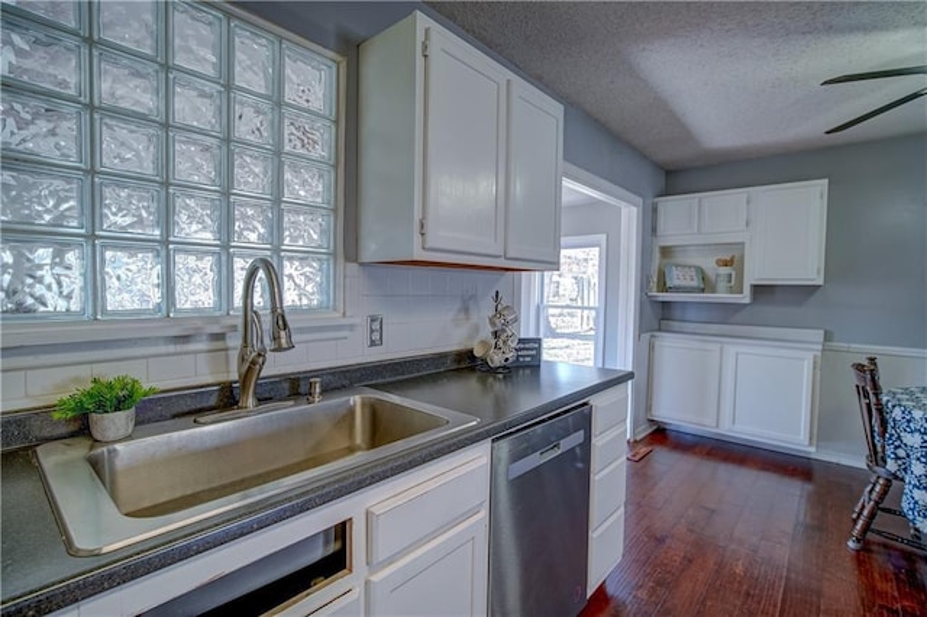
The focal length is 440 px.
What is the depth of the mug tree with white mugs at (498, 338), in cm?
204.1
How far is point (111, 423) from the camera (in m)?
1.014
